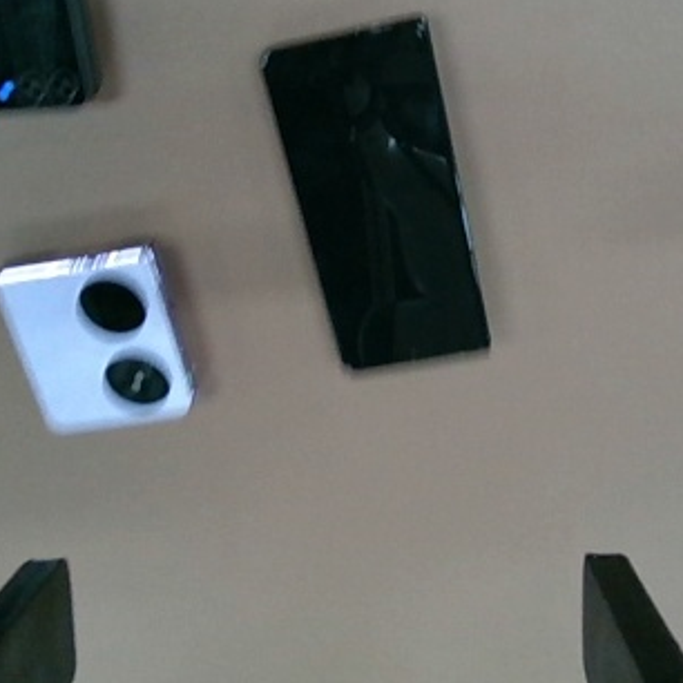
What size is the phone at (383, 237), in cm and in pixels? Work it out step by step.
Physical size ≈ 15.6 cm
Edge pixels: (343, 34), (408, 361)
Size in pixels = sqrt((408 - 343)^2 + (361 - 34)^2) = 333 px
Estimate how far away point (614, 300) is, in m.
0.407
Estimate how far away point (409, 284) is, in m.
0.400
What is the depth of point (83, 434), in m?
0.441
